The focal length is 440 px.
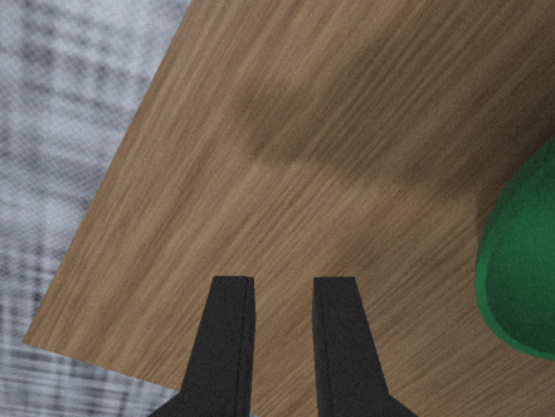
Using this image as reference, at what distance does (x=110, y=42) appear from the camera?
0.116 m

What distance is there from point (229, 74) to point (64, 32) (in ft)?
0.146

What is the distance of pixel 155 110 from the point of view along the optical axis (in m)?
0.125

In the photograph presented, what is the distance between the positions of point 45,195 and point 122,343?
0.075 meters

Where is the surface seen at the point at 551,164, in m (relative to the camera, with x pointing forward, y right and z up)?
(0.108, 0.067, 0.011)

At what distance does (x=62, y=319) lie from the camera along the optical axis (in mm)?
176

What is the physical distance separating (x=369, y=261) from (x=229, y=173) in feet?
0.208

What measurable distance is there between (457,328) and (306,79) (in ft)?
0.425

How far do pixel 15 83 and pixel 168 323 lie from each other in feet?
0.343

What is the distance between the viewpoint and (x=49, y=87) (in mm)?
122

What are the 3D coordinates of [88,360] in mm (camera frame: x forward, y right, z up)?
(192, -82, -66)

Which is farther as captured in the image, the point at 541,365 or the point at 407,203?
the point at 541,365

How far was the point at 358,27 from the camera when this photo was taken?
0.373ft

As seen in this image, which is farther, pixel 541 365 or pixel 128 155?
pixel 541 365

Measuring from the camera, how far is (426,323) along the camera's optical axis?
186mm

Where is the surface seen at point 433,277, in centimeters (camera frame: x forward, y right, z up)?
(17.0, 6.0, -2.7)

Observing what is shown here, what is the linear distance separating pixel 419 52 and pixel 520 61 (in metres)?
0.029

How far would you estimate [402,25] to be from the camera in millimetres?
114

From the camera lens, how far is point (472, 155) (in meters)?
0.139

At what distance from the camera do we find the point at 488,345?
19.7 centimetres
